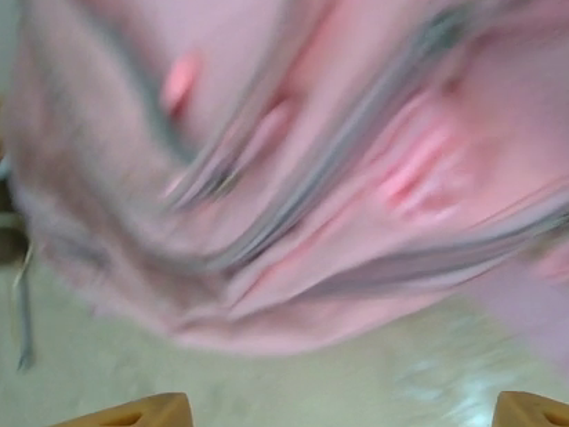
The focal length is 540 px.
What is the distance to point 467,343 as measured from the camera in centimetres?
19.4

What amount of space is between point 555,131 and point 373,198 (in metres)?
0.059

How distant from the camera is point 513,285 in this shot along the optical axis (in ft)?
0.593

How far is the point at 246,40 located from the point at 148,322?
15.7cm

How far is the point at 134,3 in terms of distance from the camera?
0.251 m

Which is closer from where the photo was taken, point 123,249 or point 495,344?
point 495,344

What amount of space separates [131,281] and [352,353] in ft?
0.383

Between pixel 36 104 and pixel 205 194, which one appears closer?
pixel 205 194

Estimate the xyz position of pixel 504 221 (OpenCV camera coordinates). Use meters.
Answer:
(0.066, 0.002, 0.155)

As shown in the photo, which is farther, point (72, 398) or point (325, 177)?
point (72, 398)

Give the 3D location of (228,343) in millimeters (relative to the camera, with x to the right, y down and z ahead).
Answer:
(-26, 62, 259)

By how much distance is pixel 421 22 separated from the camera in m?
0.152

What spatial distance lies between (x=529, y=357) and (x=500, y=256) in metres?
0.041

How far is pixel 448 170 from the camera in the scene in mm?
158

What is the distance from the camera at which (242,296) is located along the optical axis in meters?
0.234

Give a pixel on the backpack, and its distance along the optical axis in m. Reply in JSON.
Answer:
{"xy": [358, 101], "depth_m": 0.169}

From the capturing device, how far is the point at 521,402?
81 mm

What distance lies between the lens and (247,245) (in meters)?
0.215
